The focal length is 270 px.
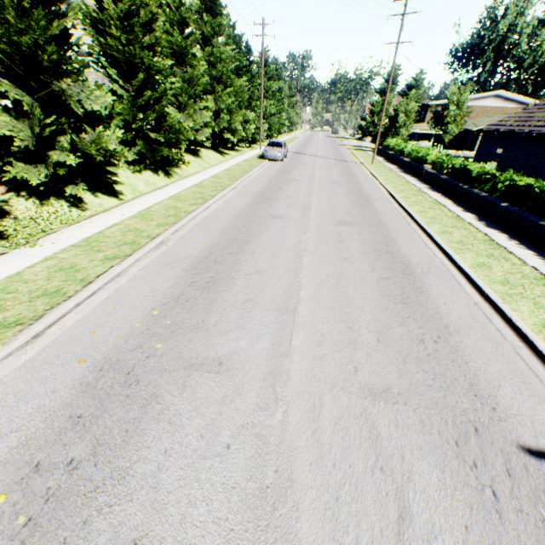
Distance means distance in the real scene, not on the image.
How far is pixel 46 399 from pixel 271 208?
10022mm

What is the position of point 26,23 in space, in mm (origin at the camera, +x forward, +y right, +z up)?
(7527, -6786, 6880)

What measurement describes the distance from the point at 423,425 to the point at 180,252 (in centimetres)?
679

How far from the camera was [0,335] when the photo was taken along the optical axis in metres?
4.53

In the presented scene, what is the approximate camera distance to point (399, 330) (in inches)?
208

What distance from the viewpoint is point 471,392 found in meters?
4.12

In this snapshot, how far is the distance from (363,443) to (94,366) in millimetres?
4028

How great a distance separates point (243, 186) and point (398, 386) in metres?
13.9

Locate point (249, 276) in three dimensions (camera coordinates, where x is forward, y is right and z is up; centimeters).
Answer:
(681, -59, -10)

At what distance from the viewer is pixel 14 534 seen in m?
2.51

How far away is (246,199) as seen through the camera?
13.2 metres

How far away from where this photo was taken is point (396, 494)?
2930mm

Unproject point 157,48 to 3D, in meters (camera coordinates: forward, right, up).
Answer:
(13.02, -5.47, 10.68)

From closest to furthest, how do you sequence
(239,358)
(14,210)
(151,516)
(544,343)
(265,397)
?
(151,516)
(265,397)
(239,358)
(544,343)
(14,210)

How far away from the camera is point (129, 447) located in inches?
127

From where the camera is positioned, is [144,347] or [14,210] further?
[14,210]

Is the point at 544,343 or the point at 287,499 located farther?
the point at 544,343

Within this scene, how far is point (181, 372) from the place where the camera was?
13.7ft

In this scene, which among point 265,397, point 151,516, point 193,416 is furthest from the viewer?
point 265,397

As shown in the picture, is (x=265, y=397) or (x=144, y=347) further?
(x=144, y=347)

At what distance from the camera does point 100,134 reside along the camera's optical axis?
9438 millimetres

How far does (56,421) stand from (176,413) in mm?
1469

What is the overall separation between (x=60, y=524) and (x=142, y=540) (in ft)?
2.66
